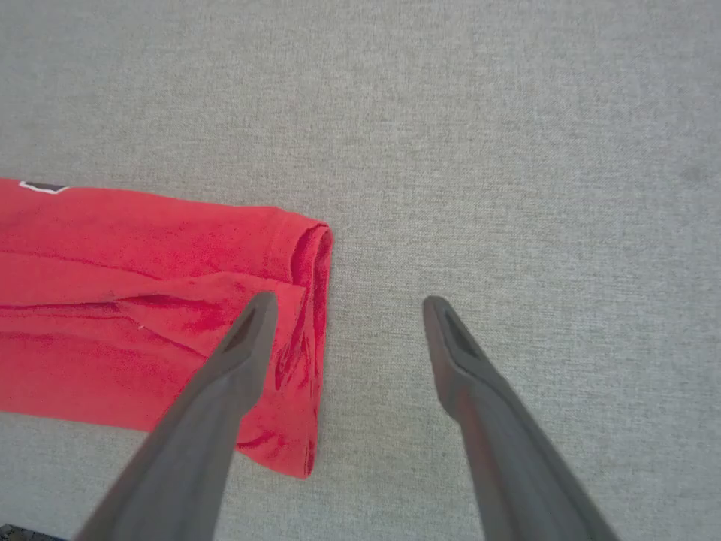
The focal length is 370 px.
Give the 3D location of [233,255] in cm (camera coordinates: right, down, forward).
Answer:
(-6.0, -0.7, 17.3)

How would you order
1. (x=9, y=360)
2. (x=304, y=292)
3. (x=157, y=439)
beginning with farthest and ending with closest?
(x=9, y=360) → (x=304, y=292) → (x=157, y=439)

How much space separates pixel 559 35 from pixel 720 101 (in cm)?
8.2

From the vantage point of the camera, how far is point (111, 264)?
0.593ft

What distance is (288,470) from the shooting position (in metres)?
0.17

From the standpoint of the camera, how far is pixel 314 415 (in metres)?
0.17

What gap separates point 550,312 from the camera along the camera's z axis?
16.9cm

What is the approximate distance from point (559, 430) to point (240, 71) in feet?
0.79

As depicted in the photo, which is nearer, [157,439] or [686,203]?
[157,439]

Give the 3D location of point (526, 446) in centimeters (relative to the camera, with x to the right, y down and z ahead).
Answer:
(2.9, 3.0, 6.6)

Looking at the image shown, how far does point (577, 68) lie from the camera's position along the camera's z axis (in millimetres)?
189

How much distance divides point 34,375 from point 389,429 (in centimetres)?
18.8

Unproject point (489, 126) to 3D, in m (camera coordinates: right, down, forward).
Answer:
(0.063, -0.070, 0.185)

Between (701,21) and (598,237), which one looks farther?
(701,21)

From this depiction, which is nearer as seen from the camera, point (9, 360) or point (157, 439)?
point (157, 439)

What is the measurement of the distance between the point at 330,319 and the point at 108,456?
0.461 feet

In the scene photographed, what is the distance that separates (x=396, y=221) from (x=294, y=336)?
0.07 meters

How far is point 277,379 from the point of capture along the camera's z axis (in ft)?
0.54

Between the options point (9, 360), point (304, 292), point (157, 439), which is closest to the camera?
point (157, 439)

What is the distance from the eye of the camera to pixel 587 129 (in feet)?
0.59

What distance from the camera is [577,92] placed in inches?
7.32

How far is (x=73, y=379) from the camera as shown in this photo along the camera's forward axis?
181 mm

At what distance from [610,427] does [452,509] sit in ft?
0.25
